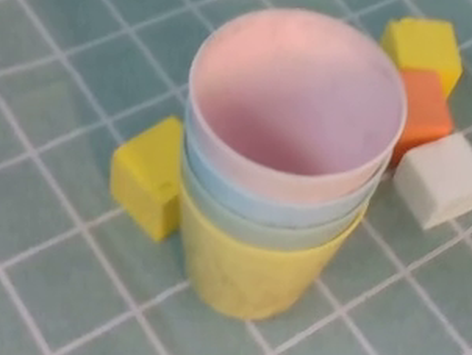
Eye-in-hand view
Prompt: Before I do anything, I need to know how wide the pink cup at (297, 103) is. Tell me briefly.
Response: Looks like 3.0 inches.

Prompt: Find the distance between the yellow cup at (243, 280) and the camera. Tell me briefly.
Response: Depth: 15.0 inches.

